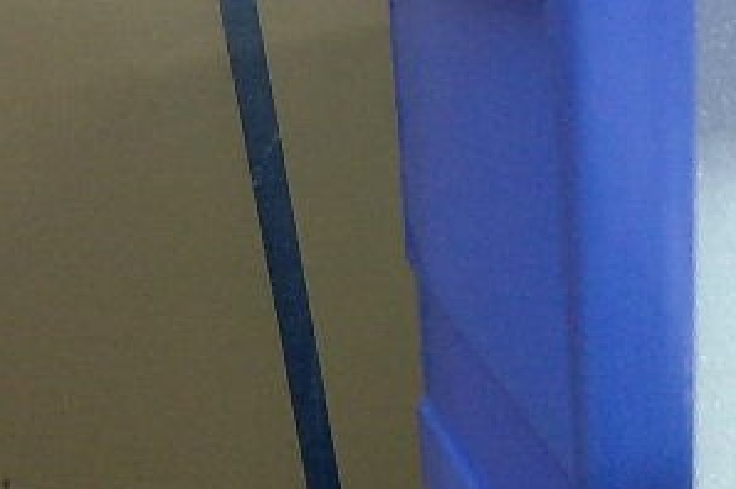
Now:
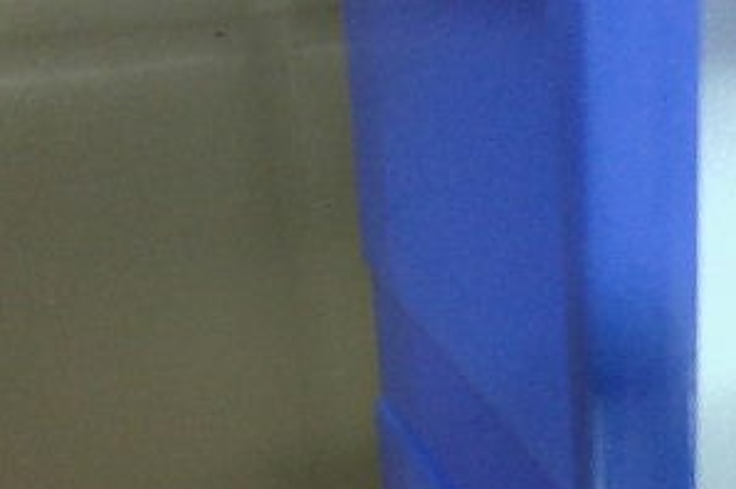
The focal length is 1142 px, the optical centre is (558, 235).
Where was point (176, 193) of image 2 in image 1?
out of view
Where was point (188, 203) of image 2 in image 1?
out of view
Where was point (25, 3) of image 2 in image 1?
out of view
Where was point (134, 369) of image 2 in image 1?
out of view
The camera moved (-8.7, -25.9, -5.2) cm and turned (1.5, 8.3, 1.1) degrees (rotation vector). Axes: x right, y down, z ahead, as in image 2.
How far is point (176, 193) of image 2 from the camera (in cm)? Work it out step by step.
Match in image 1: out of view, so can't triangulate
Depth ≈ 29.6 cm
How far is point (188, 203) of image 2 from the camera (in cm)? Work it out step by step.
Match in image 1: out of view, so can't triangulate
Depth ≈ 29.7 cm
